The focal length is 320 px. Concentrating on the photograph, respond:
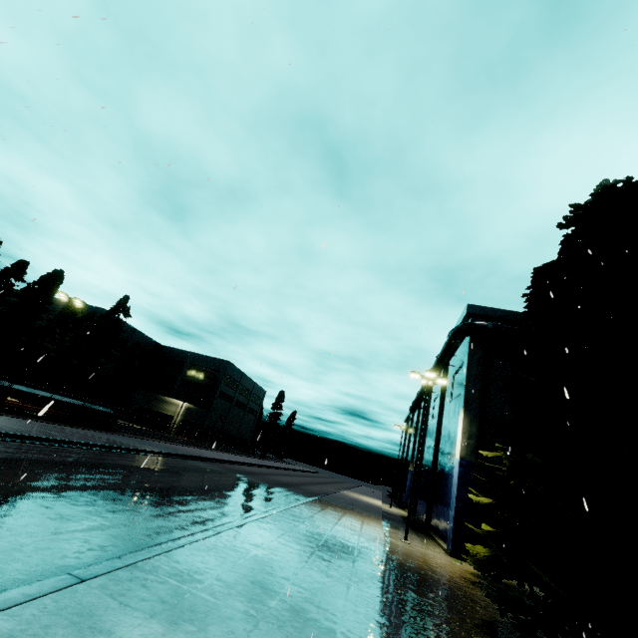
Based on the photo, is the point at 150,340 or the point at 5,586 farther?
the point at 150,340

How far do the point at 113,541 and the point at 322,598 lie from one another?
478 centimetres

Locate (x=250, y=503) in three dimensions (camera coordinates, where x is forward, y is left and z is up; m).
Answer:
(16.19, 3.47, -9.38)

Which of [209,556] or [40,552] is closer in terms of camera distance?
[40,552]

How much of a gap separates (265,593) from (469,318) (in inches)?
879

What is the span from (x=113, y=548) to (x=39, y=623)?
3530mm

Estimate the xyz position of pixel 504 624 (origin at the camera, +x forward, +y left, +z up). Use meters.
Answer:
(9.17, -5.35, -8.78)

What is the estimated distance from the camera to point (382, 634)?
19.6ft

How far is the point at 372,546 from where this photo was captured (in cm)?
1340

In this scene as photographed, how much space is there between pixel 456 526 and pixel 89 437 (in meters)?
23.1

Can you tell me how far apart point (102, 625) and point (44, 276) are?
50.0 metres

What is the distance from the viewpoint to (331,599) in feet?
22.5

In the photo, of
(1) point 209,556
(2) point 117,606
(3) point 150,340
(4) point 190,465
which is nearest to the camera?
(2) point 117,606

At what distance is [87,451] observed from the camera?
55.9ft

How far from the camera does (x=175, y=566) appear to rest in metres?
6.19

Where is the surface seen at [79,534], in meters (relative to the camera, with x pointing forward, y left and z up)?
(6.96, 5.23, -4.71)

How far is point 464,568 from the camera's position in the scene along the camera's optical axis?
50.9 feet

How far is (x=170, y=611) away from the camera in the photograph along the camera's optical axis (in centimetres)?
471

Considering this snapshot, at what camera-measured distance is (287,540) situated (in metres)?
10.4

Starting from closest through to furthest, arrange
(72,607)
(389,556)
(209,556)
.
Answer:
(72,607)
(209,556)
(389,556)

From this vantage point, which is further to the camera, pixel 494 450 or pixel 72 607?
pixel 494 450

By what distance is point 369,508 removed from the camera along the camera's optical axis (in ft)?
94.7

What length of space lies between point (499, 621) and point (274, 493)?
1582 centimetres
